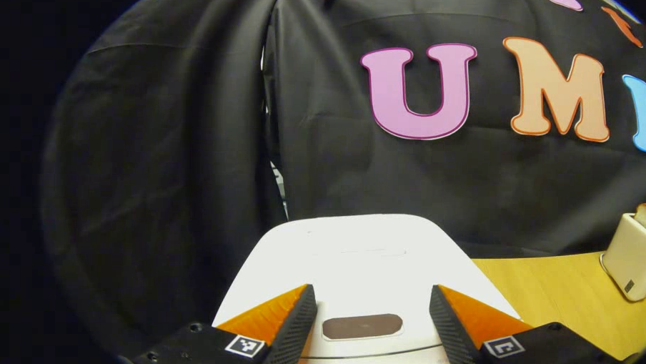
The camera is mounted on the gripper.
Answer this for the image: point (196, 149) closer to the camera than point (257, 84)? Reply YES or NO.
YES
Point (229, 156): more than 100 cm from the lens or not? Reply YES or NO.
NO
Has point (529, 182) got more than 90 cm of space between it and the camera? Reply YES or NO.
NO
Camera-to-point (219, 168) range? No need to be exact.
Roughly 54 cm
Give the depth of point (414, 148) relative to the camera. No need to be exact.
Roughly 56 cm
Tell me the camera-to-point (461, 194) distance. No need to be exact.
Roughly 52 cm
